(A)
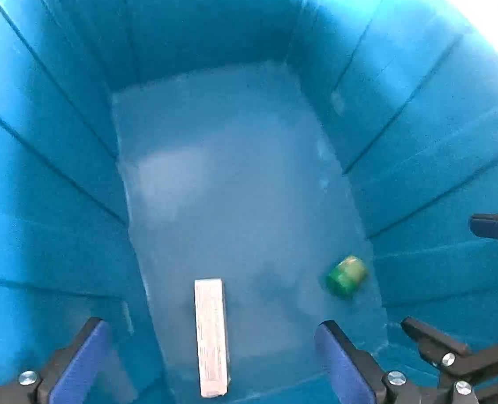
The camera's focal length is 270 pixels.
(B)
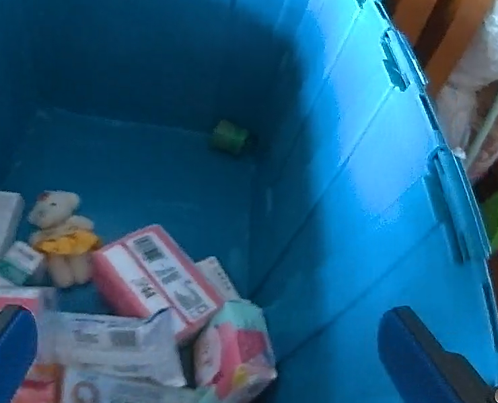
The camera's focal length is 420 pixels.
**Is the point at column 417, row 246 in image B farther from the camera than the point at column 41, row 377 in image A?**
Yes

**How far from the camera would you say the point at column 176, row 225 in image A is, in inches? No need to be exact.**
9

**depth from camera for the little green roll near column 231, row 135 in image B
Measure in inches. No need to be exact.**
21

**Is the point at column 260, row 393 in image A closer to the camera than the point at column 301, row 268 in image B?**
Yes

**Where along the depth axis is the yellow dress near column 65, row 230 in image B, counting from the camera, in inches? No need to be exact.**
16

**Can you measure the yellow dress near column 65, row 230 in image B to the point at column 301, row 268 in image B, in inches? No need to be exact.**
10

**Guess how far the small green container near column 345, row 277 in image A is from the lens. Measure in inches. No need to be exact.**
8

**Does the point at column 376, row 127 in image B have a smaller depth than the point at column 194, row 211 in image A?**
No

